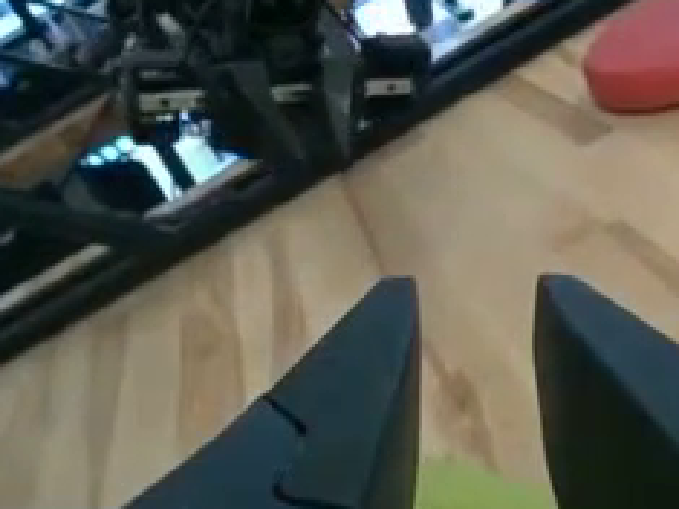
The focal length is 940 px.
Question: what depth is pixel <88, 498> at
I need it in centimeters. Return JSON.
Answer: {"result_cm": 52.2}

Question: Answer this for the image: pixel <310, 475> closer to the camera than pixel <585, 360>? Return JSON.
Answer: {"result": true}

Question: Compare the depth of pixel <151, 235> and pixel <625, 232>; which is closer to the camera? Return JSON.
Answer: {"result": "pixel <625, 232>"}

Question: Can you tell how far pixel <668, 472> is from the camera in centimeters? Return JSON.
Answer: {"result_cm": 6.7}

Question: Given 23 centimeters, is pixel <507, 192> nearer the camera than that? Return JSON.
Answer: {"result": false}

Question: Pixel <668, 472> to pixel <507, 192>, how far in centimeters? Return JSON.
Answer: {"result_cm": 51.2}

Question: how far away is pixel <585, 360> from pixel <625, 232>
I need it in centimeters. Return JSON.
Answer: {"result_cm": 39.9}

